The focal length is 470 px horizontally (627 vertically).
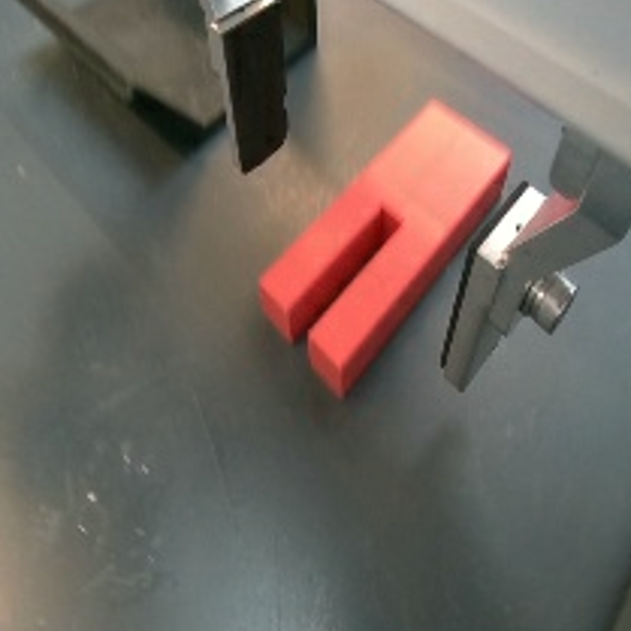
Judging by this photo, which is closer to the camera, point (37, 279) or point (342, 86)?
point (37, 279)

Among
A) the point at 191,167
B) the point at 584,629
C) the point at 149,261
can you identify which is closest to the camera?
the point at 584,629

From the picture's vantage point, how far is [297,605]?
0.435 ft

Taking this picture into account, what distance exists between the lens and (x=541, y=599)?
0.128 m

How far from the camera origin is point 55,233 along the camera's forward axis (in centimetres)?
20.3

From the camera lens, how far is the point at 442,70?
23.7 cm

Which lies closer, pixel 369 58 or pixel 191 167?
pixel 191 167

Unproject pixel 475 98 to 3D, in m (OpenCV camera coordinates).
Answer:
(0.077, -0.079, 0.226)

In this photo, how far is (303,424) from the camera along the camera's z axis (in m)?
0.157

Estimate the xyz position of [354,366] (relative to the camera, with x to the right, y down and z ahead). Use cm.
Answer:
(1.3, 1.3, 15.6)

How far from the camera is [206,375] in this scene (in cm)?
16.8

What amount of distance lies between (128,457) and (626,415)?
0.165 metres

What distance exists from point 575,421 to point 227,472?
114 millimetres

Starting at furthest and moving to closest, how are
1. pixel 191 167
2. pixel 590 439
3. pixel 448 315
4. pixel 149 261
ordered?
pixel 191 167 > pixel 149 261 > pixel 448 315 > pixel 590 439

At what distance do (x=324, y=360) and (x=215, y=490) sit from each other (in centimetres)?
4.6

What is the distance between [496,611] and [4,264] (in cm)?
20.7

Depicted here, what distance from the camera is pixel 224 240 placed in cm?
19.6

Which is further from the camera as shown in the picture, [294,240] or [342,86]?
[342,86]

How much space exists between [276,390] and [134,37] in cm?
17.8

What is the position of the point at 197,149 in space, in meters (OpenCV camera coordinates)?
(-0.055, -0.058, 0.221)

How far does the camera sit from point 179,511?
147 mm

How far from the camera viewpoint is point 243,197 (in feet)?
0.675

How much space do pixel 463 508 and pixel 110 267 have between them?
15.0 cm
